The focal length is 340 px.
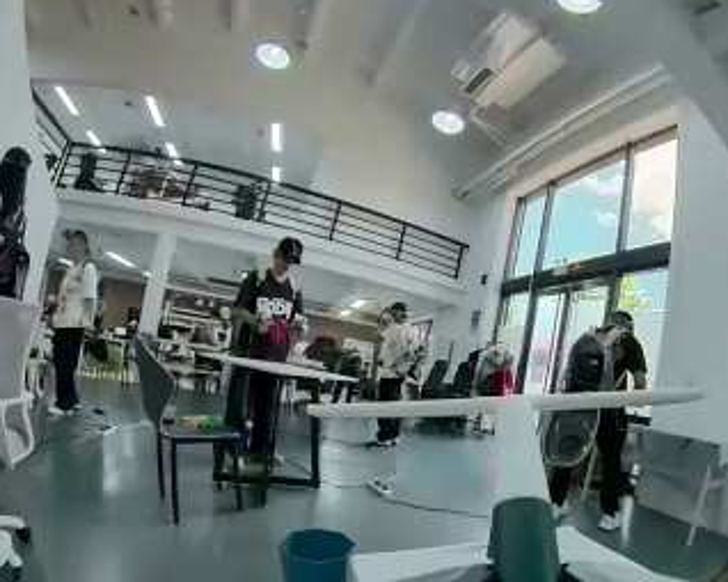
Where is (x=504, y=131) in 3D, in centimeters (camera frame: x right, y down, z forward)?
(208.6, -275.1, 546.4)

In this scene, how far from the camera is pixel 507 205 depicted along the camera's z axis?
5747mm

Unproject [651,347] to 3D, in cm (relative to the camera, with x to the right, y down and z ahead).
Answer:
(280.5, 42.4, 262.6)

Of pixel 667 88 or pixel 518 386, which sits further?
pixel 518 386

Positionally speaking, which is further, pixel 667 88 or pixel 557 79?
pixel 557 79

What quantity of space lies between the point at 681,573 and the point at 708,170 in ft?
11.209

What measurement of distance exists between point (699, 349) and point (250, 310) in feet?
11.264

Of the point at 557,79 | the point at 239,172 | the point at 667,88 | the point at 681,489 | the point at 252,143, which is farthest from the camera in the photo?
the point at 252,143

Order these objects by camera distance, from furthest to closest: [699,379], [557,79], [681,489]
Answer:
[557,79]
[699,379]
[681,489]

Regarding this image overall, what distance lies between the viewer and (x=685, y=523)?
53.01 inches

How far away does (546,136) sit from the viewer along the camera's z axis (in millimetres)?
4503

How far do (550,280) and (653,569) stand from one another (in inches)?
157.20

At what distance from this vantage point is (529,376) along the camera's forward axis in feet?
14.171

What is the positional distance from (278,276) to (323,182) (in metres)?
4.392

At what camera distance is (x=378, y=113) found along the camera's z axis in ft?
22.146

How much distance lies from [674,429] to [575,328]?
2033 millimetres

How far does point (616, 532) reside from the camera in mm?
1367

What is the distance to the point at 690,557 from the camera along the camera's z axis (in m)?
0.923

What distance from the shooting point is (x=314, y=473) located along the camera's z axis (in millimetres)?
2046

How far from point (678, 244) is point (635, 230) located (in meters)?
0.972

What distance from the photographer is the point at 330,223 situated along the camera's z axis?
6.532 meters

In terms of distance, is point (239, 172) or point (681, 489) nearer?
point (681, 489)

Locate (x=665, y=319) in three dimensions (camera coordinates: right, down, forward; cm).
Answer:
(256.3, 10.2, 227.0)
